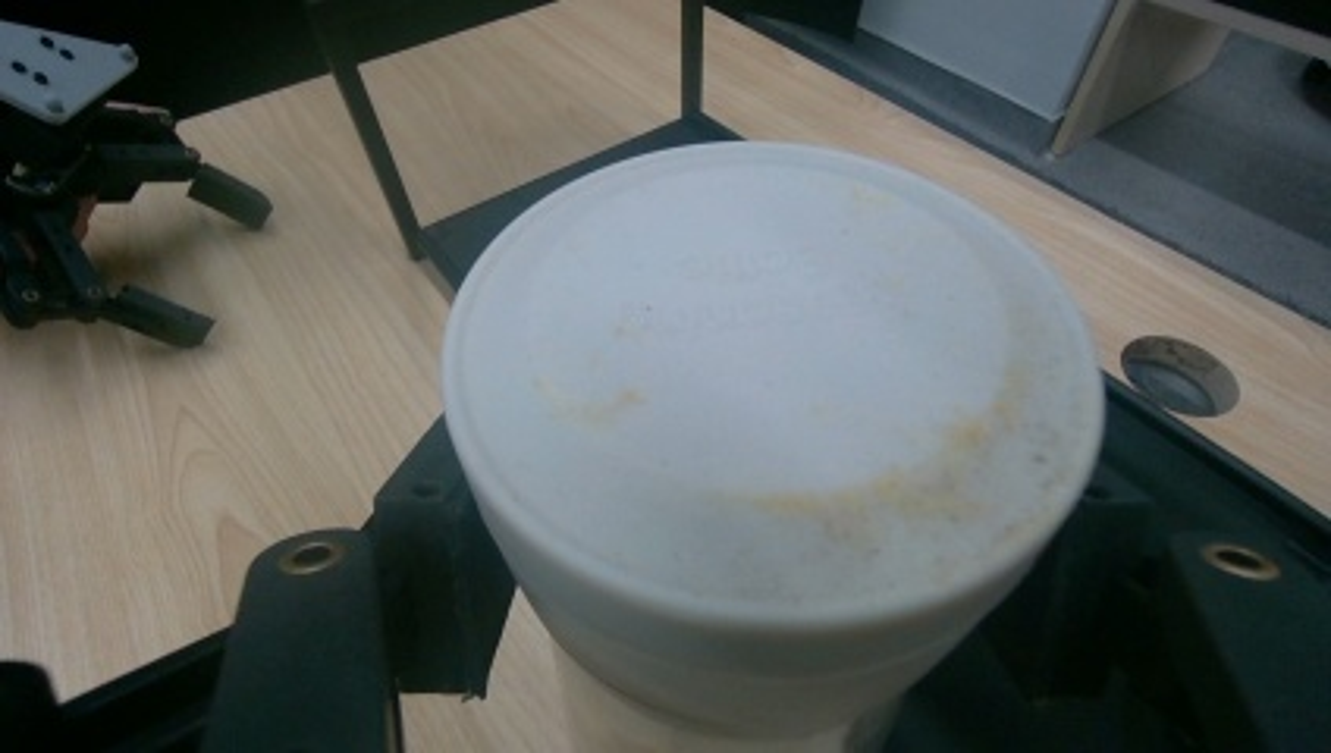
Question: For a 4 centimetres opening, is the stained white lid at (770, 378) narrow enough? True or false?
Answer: false

